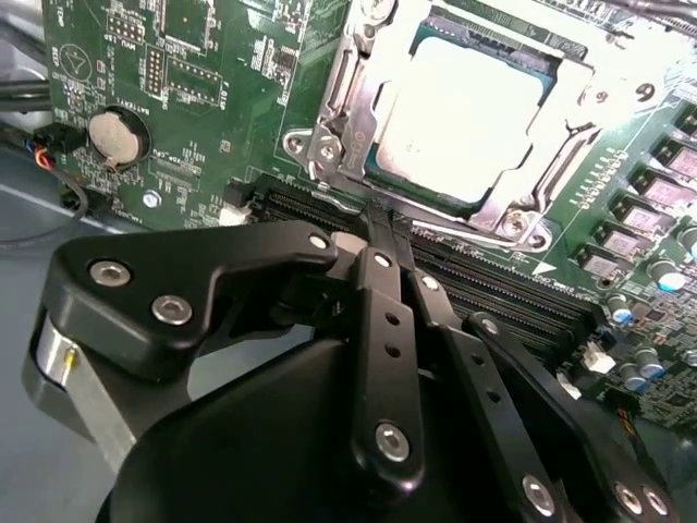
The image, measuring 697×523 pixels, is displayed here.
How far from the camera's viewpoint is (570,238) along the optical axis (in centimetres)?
15.4

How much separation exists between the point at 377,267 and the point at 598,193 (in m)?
0.086

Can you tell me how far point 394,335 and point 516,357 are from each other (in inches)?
1.52

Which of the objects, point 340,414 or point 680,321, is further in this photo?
point 680,321

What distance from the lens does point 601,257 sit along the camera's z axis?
0.488ft

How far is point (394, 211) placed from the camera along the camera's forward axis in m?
0.157

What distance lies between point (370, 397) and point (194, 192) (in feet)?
0.436

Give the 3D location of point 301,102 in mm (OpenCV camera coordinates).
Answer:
(-15, -53, 146)

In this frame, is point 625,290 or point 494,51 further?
point 625,290

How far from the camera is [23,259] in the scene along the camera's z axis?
158 millimetres

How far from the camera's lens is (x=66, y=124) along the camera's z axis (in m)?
0.168

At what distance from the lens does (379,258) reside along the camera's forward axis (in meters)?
0.118

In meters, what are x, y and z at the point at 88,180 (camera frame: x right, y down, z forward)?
(-0.109, -0.033, 0.182)

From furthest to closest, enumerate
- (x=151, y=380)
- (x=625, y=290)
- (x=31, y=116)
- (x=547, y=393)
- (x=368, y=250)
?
(x=31, y=116), (x=625, y=290), (x=368, y=250), (x=547, y=393), (x=151, y=380)

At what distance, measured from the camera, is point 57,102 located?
164 millimetres

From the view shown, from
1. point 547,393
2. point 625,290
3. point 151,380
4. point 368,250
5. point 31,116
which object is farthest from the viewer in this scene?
point 31,116

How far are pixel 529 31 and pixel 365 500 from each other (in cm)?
12.4

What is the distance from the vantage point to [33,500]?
0.105m

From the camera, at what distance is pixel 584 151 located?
0.133m

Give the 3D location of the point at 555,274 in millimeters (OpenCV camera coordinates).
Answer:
(79, 6, 163)

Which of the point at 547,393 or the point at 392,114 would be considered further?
the point at 392,114

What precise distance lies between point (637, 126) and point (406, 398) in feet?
0.380
